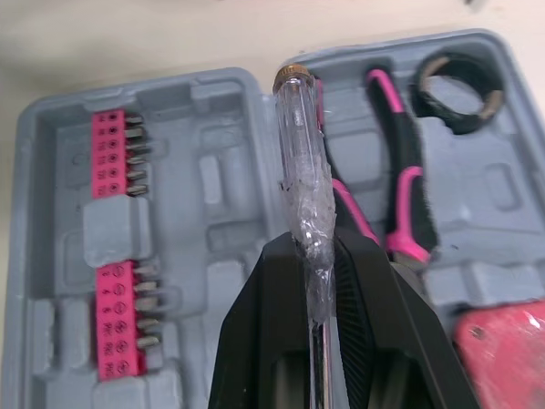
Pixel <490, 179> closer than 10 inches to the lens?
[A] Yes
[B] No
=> A
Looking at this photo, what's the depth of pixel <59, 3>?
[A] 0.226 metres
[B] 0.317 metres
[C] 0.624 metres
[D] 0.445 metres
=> A
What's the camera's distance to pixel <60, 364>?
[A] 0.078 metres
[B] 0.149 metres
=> B
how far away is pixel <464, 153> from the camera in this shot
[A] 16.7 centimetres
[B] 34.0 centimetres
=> A
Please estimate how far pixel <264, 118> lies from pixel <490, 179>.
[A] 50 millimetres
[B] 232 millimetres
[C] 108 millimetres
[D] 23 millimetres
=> C
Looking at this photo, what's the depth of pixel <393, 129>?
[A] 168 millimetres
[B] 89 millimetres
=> A
